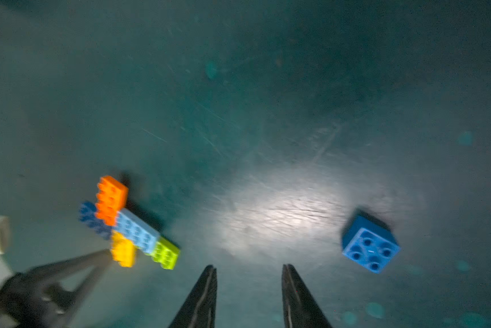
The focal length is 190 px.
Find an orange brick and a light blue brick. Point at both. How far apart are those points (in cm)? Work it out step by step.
Orange brick: at (111, 196), depth ≈ 26.0 cm
Light blue brick: at (134, 229), depth ≈ 26.1 cm
Offset in the image plane ≈ 5.1 cm
Depth offset = 26.1 - 26.0 = 0.1 cm
Total distance = √(offset in the image plane² + depth offset²) = √(5.1² + 0.1²) = 5.1 cm
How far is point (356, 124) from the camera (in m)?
0.17
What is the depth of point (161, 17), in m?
0.20
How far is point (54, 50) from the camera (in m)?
0.26
